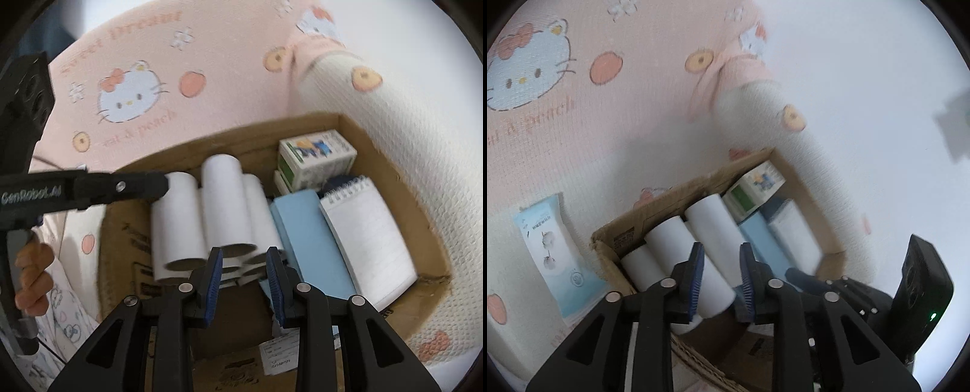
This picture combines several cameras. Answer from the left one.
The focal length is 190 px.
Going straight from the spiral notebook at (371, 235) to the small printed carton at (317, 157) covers 10 cm.
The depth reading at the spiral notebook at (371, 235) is 14 cm.
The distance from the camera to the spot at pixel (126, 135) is 41 cm.
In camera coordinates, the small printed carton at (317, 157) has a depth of 18 cm.
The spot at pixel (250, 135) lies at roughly 19 cm from the camera.
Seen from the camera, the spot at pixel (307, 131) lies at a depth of 20 cm.
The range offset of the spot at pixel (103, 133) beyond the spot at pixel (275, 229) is 20 cm.
